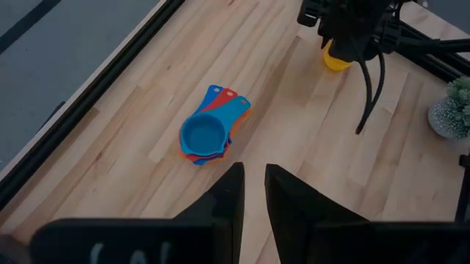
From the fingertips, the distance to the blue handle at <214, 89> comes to 33 cm.
